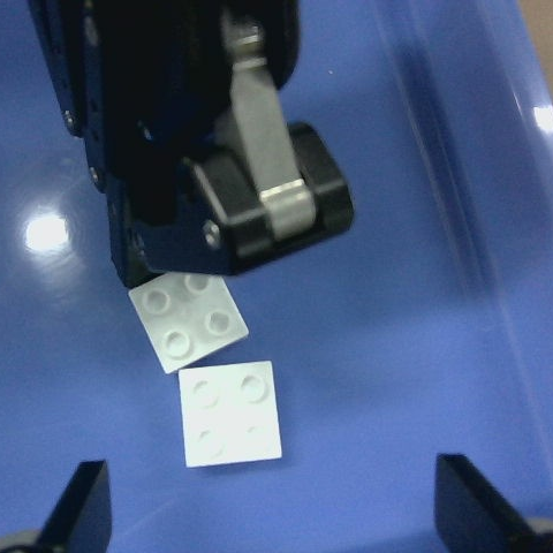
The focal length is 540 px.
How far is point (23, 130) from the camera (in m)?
0.216
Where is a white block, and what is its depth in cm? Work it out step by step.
Position in the image: (228, 400)
Endpoints: (224, 366), (234, 462)
Size in the image = √((234 − 224)² + (462 − 366)²) = 97 px
Physical size ≈ 3.1 cm
Distance from the camera = focal length × physical size ÷ size in the image = 540 × 3.1 ÷ 97 = 17.3 cm
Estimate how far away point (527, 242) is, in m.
0.188
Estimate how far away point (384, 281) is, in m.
0.205
